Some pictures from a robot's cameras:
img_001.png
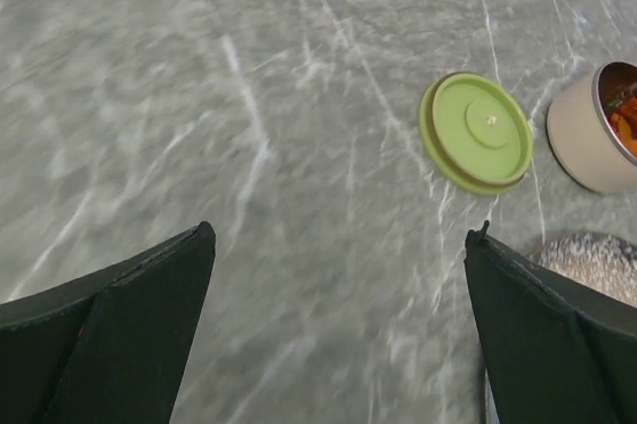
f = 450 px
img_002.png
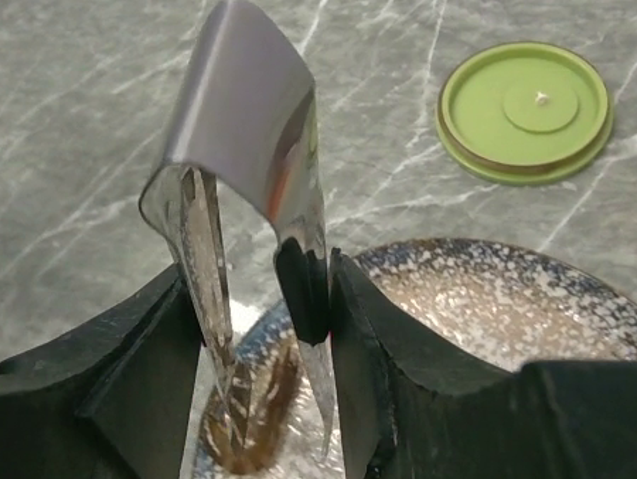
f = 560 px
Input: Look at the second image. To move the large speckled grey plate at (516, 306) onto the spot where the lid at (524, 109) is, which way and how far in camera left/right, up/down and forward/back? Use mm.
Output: right by 30; up by 122; forward by 59
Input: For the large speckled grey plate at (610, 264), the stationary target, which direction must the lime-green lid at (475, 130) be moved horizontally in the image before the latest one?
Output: right
